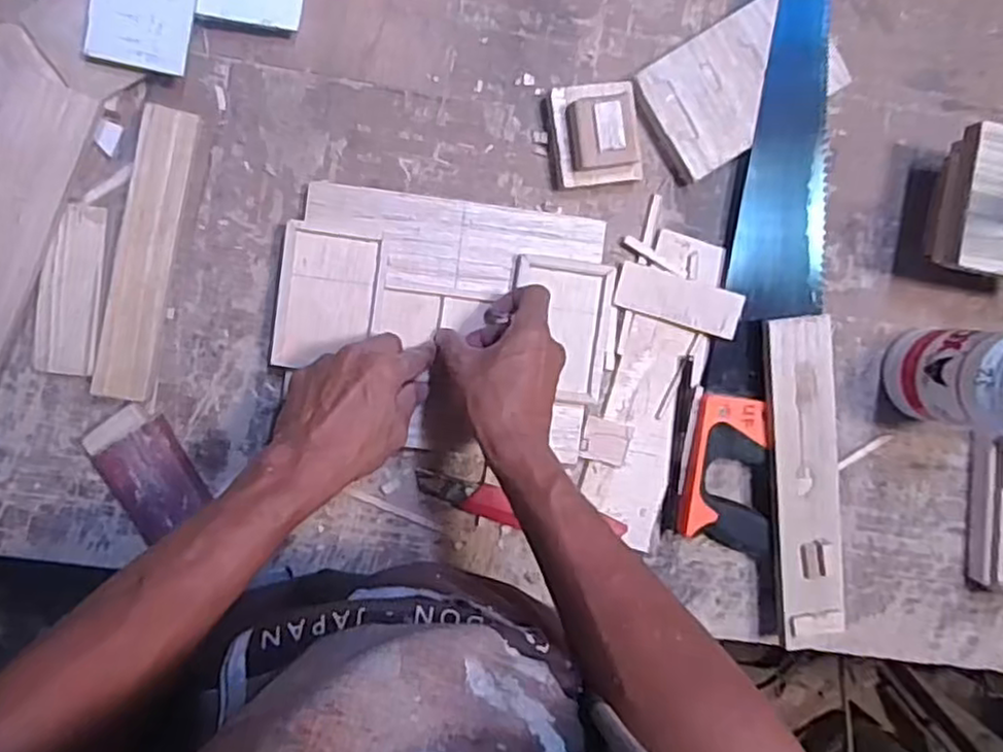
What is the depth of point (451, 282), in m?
0.563
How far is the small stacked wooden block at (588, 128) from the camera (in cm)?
57.2
